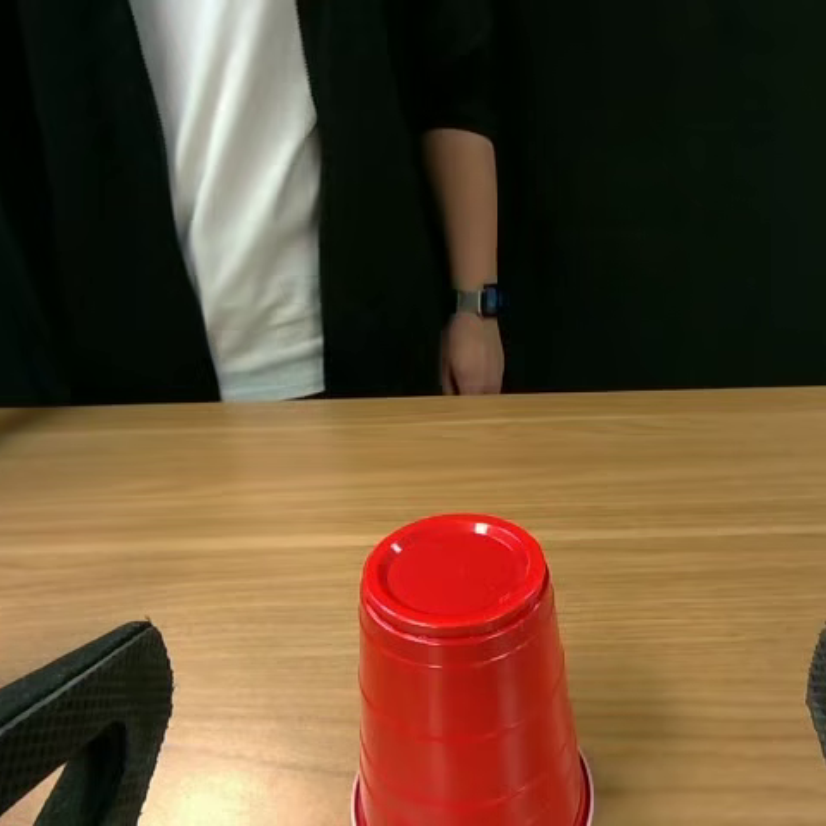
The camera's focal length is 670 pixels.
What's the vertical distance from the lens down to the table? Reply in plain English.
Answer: It's 10in up.
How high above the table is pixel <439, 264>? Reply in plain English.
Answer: Its height is 4in.
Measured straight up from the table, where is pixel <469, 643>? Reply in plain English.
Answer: Its height is 4in.
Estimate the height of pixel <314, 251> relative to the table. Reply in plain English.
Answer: Its height is 5in.
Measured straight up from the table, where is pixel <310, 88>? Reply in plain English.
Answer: Its height is 11in.
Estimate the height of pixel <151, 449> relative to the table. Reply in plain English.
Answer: It's 0in up.
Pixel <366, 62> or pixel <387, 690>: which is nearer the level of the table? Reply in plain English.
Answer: Pixel <387, 690> is lower.
